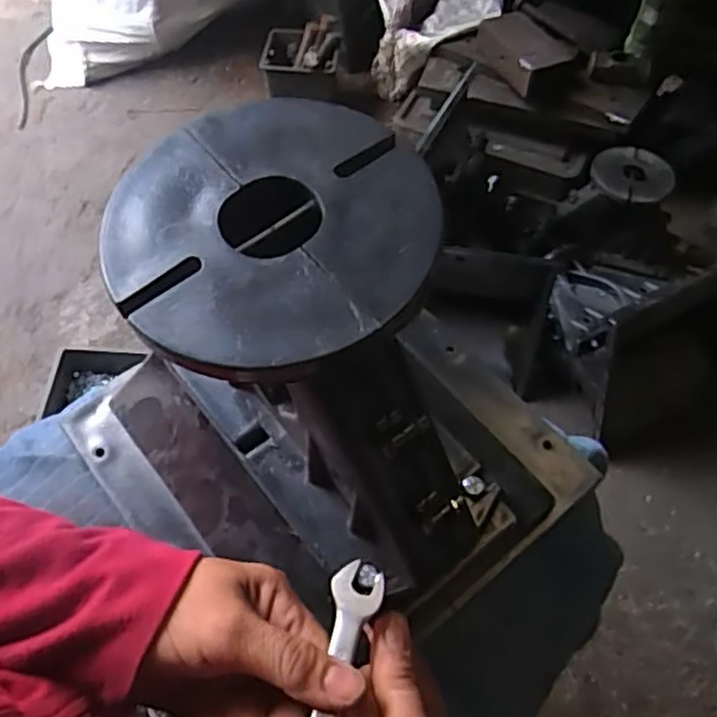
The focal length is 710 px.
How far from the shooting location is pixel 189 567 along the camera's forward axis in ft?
1.008

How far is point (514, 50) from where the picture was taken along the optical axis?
1.155m

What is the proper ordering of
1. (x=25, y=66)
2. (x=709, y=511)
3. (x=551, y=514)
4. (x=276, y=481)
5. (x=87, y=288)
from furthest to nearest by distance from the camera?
(x=25, y=66) > (x=87, y=288) > (x=709, y=511) > (x=551, y=514) > (x=276, y=481)

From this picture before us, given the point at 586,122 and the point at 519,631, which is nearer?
the point at 519,631

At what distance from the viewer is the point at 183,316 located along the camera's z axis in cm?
22.8

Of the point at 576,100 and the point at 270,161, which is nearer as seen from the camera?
the point at 270,161

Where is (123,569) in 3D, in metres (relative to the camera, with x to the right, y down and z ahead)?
(-0.098, 0.088, 0.296)

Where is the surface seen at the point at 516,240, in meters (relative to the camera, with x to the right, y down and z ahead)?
(0.234, -0.176, 1.054)

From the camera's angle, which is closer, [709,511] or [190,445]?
[190,445]

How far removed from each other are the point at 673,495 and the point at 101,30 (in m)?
1.266

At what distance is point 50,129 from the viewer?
1328 millimetres

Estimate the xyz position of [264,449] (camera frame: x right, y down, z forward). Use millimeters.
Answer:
(-47, 46, 359)

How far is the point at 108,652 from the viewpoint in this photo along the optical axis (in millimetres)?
284

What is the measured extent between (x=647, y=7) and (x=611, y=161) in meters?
0.272

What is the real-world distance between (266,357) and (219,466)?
213 mm

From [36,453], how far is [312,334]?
11.60 inches

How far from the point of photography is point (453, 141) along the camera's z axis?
0.993 meters

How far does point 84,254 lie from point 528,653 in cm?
99.3

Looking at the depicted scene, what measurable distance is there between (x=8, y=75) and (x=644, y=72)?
3.959ft

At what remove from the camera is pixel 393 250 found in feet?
0.788

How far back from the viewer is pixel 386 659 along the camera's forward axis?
0.313 metres

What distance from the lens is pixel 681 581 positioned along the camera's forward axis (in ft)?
2.870

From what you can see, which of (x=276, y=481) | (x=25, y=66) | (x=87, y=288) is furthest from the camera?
(x=25, y=66)
